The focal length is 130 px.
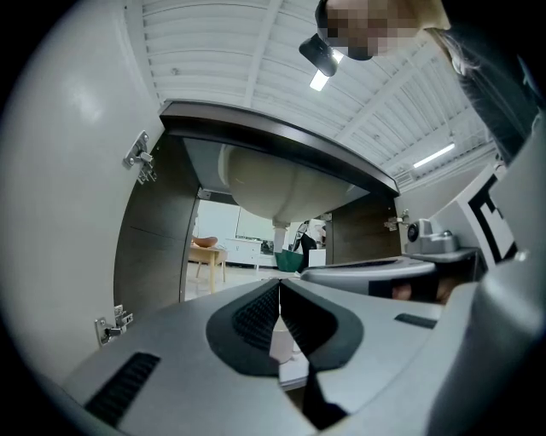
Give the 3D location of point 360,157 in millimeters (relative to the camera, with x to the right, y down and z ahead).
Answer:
(259, -180, 329)

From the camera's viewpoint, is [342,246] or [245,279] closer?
[342,246]

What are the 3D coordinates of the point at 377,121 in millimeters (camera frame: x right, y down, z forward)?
(1981, -1859, 1743)

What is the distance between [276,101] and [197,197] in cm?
230.9

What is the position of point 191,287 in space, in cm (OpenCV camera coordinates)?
(-89.1, 75.4, 114.7)

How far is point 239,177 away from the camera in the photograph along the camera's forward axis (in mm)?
365

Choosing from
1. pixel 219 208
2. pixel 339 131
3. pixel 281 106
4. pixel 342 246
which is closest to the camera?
pixel 342 246

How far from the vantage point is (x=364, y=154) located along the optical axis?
2642 mm

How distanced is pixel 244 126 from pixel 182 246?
49.7 cm

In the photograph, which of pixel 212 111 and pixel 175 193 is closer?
pixel 212 111

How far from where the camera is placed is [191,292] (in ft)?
3.290

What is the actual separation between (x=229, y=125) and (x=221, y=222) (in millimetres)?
3939

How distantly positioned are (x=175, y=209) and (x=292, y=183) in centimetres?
38.3

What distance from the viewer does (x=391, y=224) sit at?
15.49 inches

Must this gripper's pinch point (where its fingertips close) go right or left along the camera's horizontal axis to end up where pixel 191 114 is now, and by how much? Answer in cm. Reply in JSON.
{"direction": "left", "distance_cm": 17.5}

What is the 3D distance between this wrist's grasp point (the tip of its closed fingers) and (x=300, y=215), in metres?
0.372

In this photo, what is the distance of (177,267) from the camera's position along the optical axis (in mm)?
408

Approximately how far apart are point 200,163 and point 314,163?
1.309 feet

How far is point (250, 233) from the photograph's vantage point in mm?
4117

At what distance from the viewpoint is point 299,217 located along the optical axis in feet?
1.557

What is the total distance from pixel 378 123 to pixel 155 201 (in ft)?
10.833

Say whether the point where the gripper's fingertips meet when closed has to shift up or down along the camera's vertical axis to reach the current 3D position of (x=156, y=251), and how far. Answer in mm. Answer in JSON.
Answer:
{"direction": "down", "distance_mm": 40}

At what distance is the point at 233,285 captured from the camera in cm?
153.4

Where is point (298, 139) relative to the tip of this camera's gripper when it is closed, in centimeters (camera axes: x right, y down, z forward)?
(4.4, -22.6, 14.6)

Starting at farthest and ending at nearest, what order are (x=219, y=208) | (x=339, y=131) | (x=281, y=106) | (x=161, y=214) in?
(x=219, y=208) → (x=339, y=131) → (x=281, y=106) → (x=161, y=214)

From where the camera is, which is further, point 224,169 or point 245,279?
point 245,279

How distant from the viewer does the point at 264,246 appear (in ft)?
13.738
